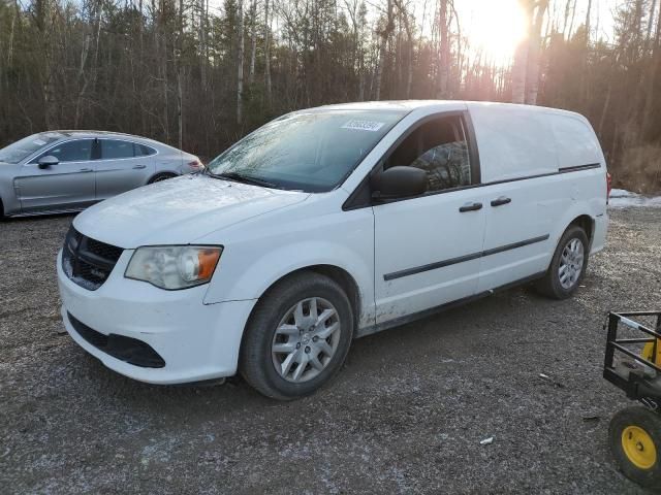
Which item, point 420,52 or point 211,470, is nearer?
point 211,470

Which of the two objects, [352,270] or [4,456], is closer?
[4,456]

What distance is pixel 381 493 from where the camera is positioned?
259 cm

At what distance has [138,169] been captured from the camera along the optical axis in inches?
376

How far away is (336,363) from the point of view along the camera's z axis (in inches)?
139

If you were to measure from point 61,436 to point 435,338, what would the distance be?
271 centimetres

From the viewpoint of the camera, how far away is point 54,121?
56.6 feet

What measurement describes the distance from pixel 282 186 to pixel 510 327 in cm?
239

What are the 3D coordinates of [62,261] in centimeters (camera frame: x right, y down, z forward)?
(-176, 9, 361)

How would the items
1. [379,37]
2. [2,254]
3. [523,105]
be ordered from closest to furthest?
1. [523,105]
2. [2,254]
3. [379,37]

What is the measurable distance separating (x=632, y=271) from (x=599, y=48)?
27.9 meters

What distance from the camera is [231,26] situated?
1262 inches

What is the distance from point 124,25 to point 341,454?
31125 mm

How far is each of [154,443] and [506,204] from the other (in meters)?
3.09

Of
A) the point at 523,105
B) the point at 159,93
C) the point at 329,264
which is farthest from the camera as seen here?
the point at 159,93

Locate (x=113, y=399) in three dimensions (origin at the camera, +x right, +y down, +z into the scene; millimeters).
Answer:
(-1316, 922, 3334)

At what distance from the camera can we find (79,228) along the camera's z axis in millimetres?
3445

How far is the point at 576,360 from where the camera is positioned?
4070 millimetres

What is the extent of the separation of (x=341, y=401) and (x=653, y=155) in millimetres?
23042

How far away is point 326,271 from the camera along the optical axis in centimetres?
344

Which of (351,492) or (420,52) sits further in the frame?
(420,52)

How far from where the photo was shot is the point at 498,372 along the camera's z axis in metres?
3.84

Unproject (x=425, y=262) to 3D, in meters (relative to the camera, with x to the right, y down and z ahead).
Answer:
(0.66, 0.11, 3.87)
